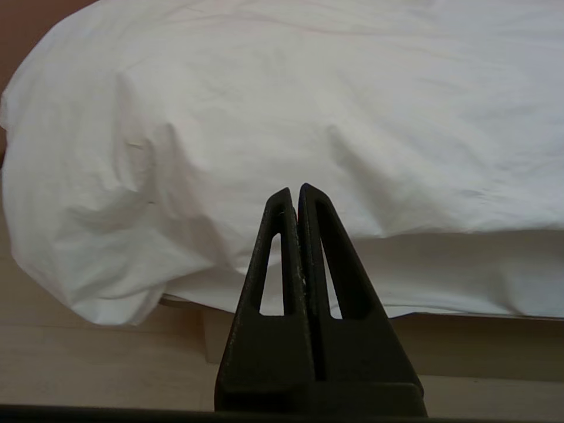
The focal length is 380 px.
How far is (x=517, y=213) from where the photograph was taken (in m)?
0.387

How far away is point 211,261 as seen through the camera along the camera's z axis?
47.0cm

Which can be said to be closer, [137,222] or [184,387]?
[137,222]

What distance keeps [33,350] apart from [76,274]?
0.508m

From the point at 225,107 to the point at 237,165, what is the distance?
6.7 centimetres

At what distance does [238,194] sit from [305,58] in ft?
0.557

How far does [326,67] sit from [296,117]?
73mm

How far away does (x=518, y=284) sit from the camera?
0.530 m

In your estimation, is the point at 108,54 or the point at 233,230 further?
the point at 108,54

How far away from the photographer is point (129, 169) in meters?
0.408

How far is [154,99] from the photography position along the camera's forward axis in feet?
1.283

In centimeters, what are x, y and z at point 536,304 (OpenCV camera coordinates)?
(35.1, 12.9, 54.5)

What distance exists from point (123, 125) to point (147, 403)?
0.580 m

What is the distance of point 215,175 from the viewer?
14.78 inches

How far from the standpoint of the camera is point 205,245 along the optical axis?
0.442m

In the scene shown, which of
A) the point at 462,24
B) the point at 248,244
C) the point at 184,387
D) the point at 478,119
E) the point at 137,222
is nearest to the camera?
the point at 248,244

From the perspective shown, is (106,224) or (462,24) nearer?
(106,224)

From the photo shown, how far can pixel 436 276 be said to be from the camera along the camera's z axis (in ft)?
1.761

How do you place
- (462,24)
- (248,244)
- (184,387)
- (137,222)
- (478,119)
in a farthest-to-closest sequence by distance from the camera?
1. (184,387)
2. (462,24)
3. (137,222)
4. (478,119)
5. (248,244)

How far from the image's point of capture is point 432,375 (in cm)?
81.6

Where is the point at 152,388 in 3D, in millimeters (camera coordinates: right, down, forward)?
(-263, 360, 759)

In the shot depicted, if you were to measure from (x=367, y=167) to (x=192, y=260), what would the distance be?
23.8cm

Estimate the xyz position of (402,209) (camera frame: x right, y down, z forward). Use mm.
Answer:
(119, -2, 390)
